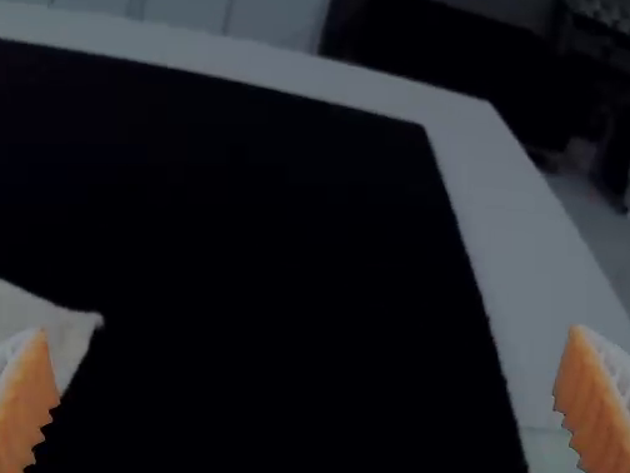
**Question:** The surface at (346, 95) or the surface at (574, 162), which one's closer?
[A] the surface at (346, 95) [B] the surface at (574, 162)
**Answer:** [A] the surface at (346, 95)

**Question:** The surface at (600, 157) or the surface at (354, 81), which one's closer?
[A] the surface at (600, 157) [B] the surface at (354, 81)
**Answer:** [B] the surface at (354, 81)

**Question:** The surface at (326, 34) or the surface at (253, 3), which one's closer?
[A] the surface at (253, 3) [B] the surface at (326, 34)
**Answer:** [A] the surface at (253, 3)

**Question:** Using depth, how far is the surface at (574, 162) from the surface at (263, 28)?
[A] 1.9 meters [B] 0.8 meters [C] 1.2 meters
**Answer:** [A] 1.9 meters

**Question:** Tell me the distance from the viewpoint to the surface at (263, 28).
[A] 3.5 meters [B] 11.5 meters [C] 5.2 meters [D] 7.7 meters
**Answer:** [A] 3.5 meters

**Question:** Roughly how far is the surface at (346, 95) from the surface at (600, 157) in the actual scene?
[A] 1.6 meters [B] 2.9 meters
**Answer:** [B] 2.9 meters

